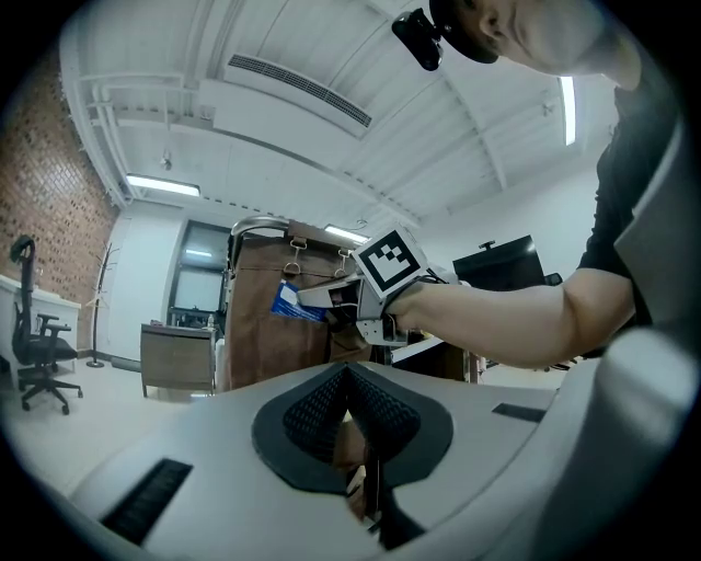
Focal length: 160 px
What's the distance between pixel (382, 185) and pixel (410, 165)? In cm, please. About 59.3 centimetres, straight-line.
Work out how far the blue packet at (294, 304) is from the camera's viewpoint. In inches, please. About 10.4 inches.
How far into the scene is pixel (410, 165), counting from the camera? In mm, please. Maybe 2205 millimetres.
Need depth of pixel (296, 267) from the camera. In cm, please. About 30.3 centimetres.
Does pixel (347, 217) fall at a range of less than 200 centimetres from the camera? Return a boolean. False
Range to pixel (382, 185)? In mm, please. Depth: 2657 millimetres.
